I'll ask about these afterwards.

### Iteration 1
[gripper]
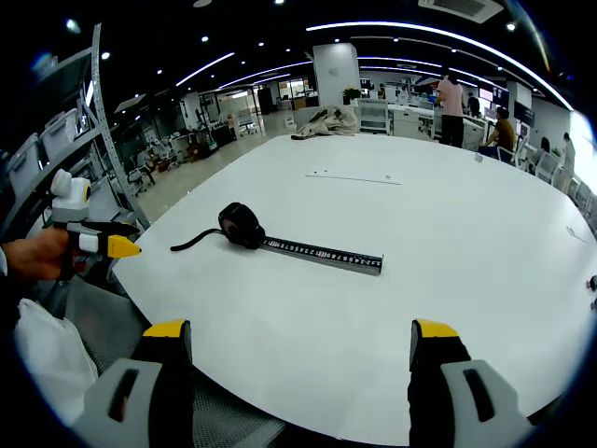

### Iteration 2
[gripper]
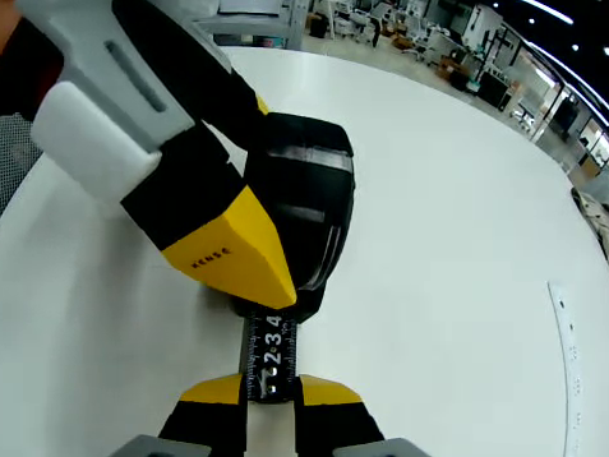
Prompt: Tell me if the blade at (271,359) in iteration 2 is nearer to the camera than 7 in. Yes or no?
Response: Yes

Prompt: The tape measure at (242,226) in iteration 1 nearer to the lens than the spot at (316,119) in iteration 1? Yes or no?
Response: Yes

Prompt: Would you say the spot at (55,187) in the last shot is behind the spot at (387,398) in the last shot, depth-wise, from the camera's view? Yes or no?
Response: Yes

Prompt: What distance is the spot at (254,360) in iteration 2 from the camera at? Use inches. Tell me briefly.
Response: 4 in, roughly.

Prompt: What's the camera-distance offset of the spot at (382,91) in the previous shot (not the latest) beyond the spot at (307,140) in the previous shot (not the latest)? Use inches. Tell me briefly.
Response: 122 in, approximately.

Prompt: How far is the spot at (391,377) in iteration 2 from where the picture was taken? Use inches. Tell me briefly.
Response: About 5 in.

